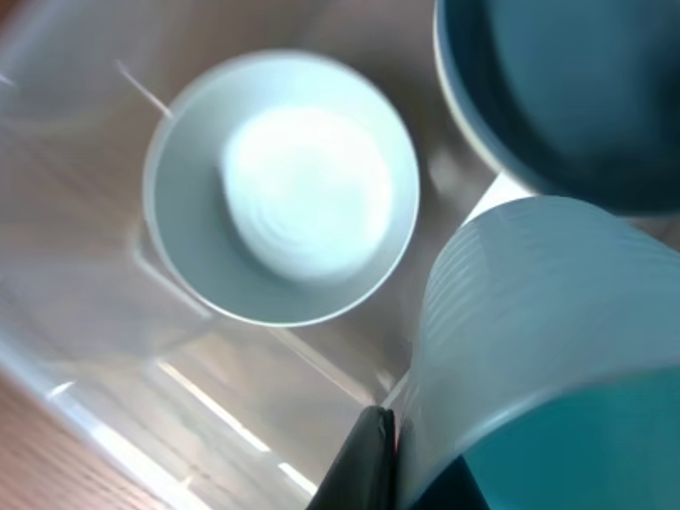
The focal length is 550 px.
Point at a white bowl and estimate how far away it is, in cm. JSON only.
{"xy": [283, 177], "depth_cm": 28.5}
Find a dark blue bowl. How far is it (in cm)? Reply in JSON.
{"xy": [648, 68], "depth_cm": 28.1}
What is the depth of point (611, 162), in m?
0.280
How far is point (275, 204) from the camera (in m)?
0.287
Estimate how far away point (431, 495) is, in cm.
6.7
